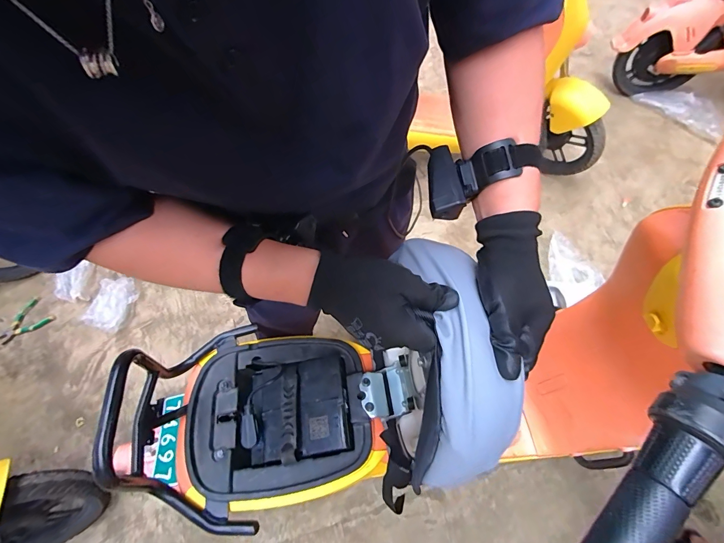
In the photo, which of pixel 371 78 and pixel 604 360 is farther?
pixel 604 360

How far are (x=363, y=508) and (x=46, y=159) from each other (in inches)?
46.69

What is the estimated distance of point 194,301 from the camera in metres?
1.387

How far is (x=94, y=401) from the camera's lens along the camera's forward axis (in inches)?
48.79

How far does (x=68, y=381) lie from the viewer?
1306 millimetres

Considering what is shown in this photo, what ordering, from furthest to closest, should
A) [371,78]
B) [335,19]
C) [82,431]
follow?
[82,431], [371,78], [335,19]

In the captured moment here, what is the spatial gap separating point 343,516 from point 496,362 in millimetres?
1020

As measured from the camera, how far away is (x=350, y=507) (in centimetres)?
105.3

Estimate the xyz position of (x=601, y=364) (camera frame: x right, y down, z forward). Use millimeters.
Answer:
(492, 192, 692)

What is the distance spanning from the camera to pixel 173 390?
1.224 meters

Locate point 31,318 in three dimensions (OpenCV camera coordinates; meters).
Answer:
(-1.400, 0.198, 1.422)

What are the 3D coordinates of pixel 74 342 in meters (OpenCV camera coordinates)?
(-1.172, 0.289, 1.368)

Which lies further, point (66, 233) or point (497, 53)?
point (497, 53)

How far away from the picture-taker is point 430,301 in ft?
0.996

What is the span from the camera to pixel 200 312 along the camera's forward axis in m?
1.370

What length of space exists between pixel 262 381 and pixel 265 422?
95 millimetres

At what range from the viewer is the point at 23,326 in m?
1.408

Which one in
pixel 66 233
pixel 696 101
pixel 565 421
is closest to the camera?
pixel 66 233

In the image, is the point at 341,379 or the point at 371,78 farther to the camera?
the point at 341,379

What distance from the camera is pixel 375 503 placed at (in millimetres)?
1041

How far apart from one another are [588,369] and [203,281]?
784 mm

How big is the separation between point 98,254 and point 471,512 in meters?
1.232

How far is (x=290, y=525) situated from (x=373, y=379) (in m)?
0.783
